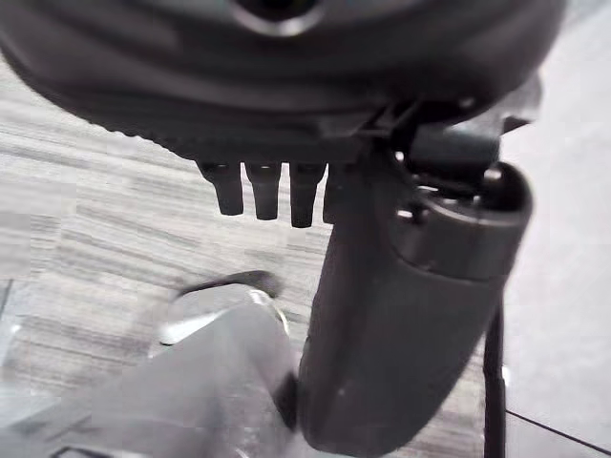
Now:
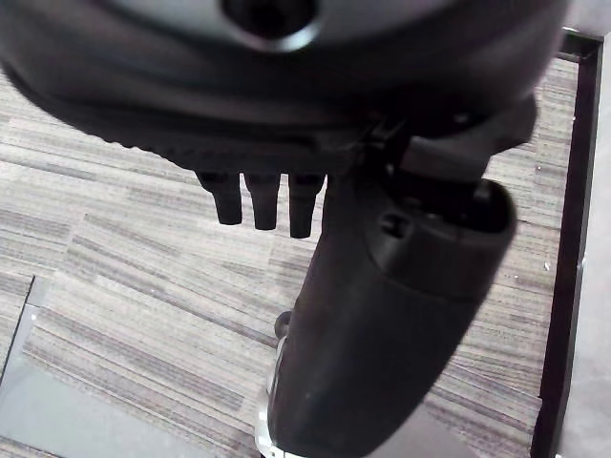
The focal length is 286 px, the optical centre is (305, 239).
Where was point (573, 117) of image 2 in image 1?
out of view
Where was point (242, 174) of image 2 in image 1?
on the gripper
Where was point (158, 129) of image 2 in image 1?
on the gripper
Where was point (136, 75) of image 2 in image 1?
on the gripper
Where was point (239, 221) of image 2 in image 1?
on the gripper
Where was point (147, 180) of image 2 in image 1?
on the gripper
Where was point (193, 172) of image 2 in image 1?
on the gripper
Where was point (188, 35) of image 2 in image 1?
on the gripper
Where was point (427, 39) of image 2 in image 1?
on the gripper
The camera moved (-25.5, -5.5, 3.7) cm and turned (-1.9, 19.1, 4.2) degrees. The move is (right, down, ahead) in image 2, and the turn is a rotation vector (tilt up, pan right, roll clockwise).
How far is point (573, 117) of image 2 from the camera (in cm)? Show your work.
In image 1: out of view, so can't triangulate
Estimated depth: about 69.5 cm
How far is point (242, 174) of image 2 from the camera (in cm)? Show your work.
In image 1: it moves with the camera, so can't triangulate
Estimated depth: about 6.1 cm
